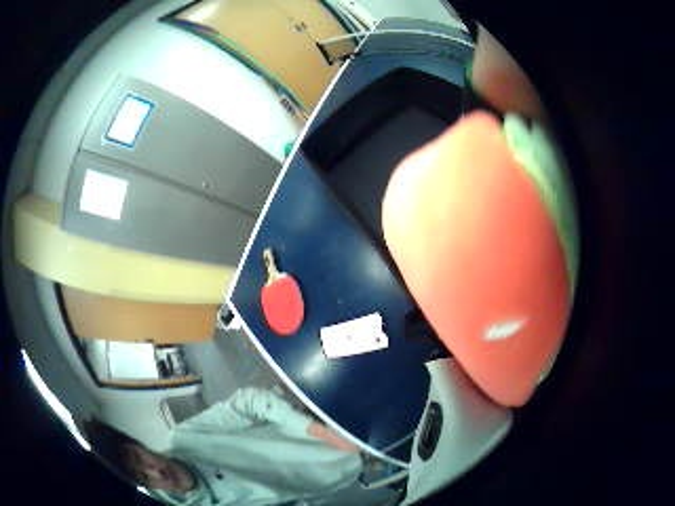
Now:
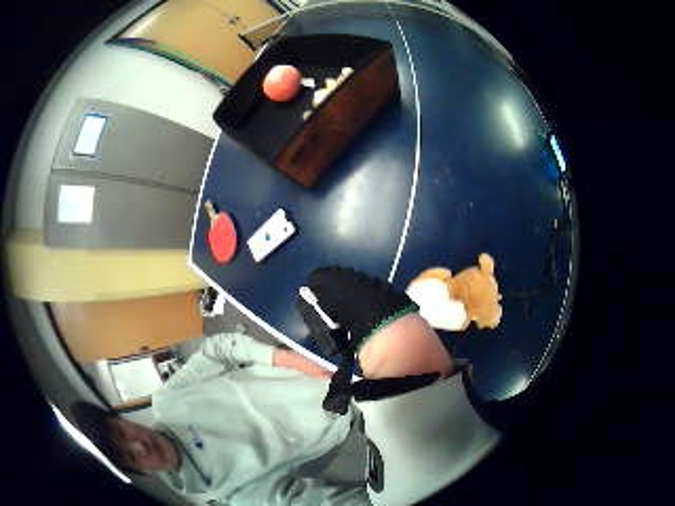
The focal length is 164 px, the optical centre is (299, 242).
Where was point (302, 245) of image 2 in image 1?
[389, 359]
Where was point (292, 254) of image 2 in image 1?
[373, 362]
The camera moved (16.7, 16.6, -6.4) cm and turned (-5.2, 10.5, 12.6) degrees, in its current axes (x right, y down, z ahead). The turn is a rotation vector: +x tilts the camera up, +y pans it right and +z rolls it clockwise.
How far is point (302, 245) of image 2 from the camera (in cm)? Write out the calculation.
Same point in image 1: (389, 359)
Lens distortion: too large to triangulate
Depth by eye ≈ 37.3 cm
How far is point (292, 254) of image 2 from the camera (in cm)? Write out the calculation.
Same point in image 1: (373, 362)
Lens distortion: too large to triangulate
Depth by eye ≈ 38.7 cm
